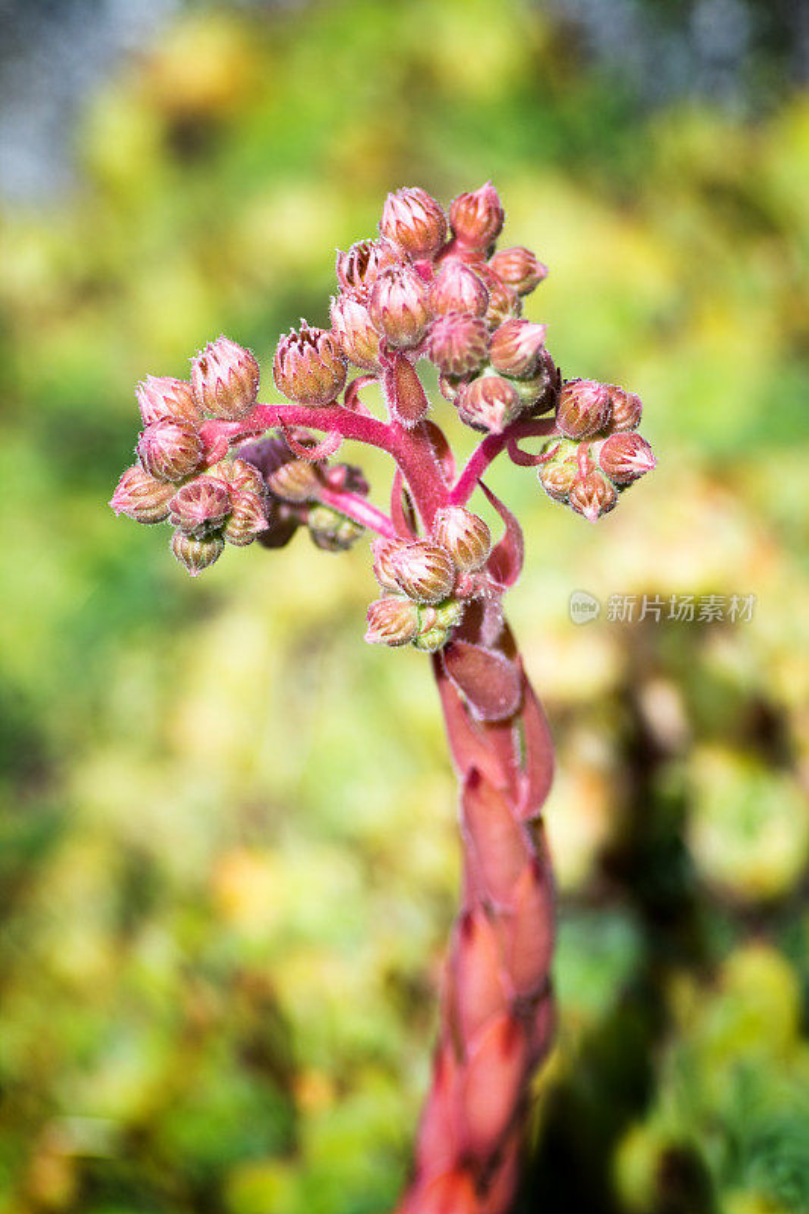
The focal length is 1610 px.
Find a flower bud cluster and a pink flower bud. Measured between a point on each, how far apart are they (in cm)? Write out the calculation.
Flower bud cluster: at (594, 448), depth ≈ 15.6 cm
Pink flower bud: at (225, 380), depth ≈ 15.2 cm
Difference in the image plane ≈ 3.6 cm
Depth difference = 15.6 − 15.2 = 0.4 cm
Distance = √(difference in the image plane² + depth difference²) = √(3.6² + 0.4²) = 3.6 cm
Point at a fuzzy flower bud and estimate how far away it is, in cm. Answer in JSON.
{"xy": [308, 366], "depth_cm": 15.0}
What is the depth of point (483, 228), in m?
0.159
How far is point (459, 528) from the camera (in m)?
0.153
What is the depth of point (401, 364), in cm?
15.4
